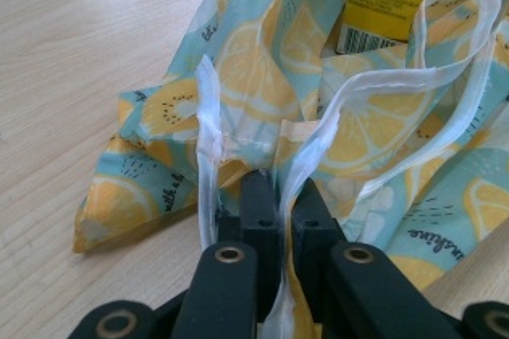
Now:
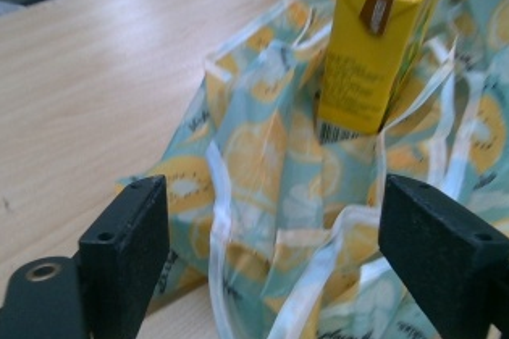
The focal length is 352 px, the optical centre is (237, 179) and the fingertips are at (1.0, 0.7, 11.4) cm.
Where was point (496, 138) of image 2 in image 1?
out of view
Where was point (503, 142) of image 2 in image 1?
out of view
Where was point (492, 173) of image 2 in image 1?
out of view
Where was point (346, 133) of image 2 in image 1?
[375, 40]
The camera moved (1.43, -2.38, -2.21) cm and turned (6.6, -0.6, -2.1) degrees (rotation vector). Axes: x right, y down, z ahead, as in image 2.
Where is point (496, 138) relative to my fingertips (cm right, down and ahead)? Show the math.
Match in image 1: out of view, so can't triangulate
Depth by eye ≈ 22.5 cm
Right of the camera ≈ 16.8 cm
Down from the camera ≈ -2.7 cm
Offset = (right, down, depth) - fingertips = (16.8, -2.7, 22.5) - (1.0, 0.7, 11.4) = (15.8, -3.4, 11.1) cm
Would the fingertips close on that exact spot? no
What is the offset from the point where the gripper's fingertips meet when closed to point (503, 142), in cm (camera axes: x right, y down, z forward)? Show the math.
Match in image 1: out of view, so can't triangulate
Depth by eye ≈ 22.4 cm
Right of the camera ≈ 17.1 cm
Down from the camera ≈ -2.4 cm
Offset = (right, down, depth) - fingertips = (17.1, -2.4, 22.4) - (1.0, 0.7, 11.4) = (16.1, -3.1, 11.0) cm
Would the fingertips close on that exact spot? no
